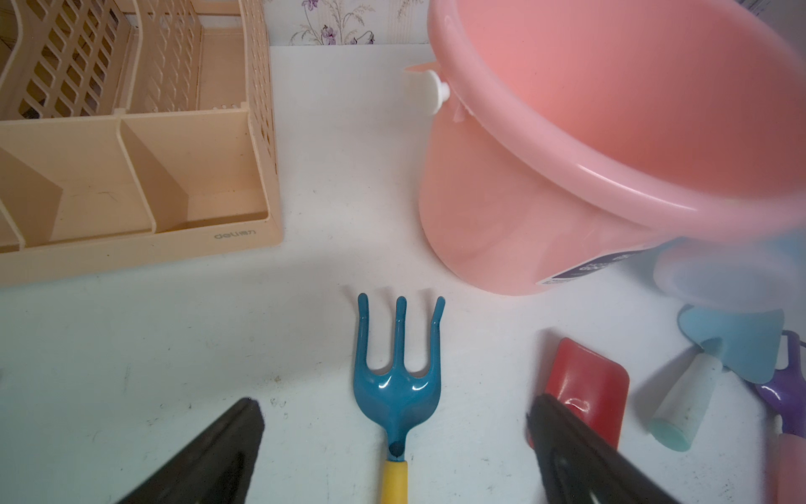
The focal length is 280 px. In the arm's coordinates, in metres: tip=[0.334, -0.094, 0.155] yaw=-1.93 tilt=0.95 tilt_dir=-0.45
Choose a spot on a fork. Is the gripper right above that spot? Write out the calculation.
Fork: pixel (397, 383)
Going straight down, the gripper lands at: (374, 405)
Error right in the picture ≈ 0.018 m
Error up in the picture ≈ 0.014 m
Picture right, in the arm's axes = (cos(yaw), sin(yaw)) = (cos(-1.93), sin(-1.93)) = (-0.352, -0.936)
Picture up, in the arm's axes = (-sin(yaw), cos(yaw)) = (0.936, -0.352)
Move = error right * picture right + error up * picture up = 0.018 * (-0.352, -0.936) + 0.014 * (0.936, -0.352) = (0.007, -0.022) m
Goal = tip + move = (0.334, -0.094) + (0.007, -0.022) = (0.341, -0.116) m
Distance to move = sqrt(0.007^2 + (-0.022)^2) = 0.023 m
Lined up (within 0.02 m)? 0.023 >= 0.02, so no
